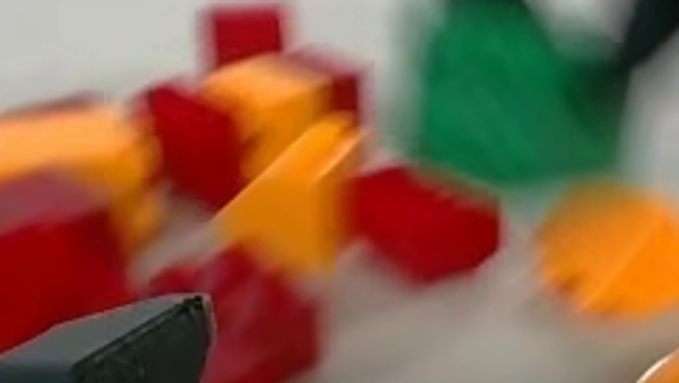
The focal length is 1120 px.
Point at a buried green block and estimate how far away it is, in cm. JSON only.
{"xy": [500, 111], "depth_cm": 21.9}
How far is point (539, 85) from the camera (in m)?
0.22
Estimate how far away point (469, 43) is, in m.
0.22
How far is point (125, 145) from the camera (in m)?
0.29
